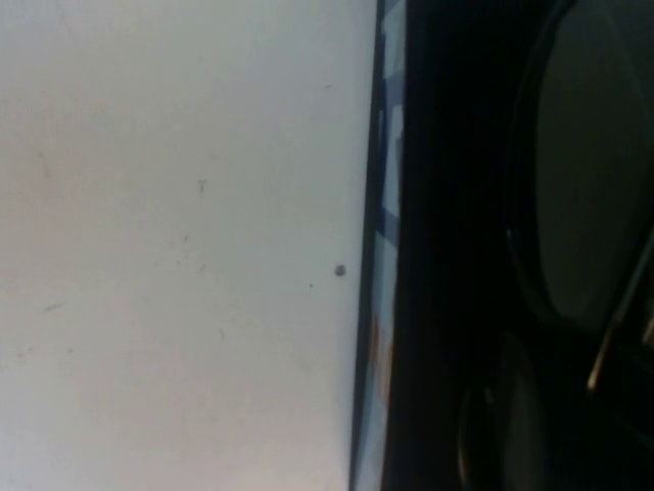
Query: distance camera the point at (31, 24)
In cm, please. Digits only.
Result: 17
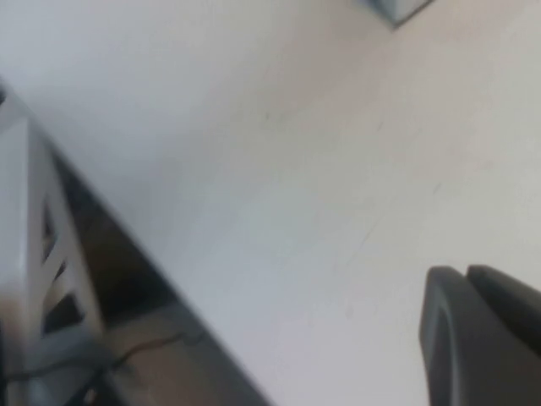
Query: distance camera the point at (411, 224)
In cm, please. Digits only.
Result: 33
